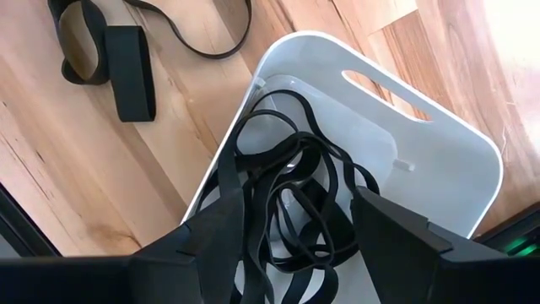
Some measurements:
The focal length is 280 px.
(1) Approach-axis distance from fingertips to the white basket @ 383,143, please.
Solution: 109 mm
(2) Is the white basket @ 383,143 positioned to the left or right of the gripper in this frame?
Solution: Right
